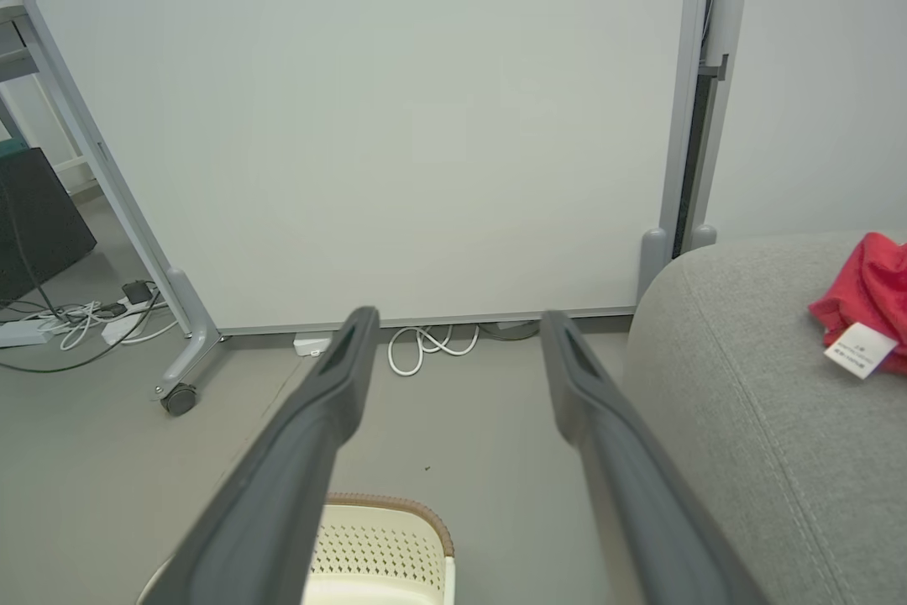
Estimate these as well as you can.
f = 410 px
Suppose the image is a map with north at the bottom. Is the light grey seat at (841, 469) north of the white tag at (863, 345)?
yes
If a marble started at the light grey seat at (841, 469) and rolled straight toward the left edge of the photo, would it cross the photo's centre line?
yes
